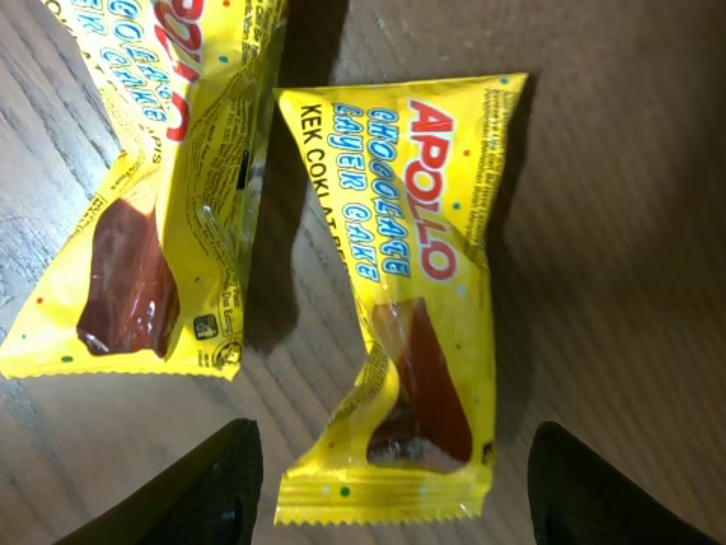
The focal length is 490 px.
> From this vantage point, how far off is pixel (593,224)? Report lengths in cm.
About 12.1 centimetres.
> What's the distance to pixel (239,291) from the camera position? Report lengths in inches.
About 4.7 inches.
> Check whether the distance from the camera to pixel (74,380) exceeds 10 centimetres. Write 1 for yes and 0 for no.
1
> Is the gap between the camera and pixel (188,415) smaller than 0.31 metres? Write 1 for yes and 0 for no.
1
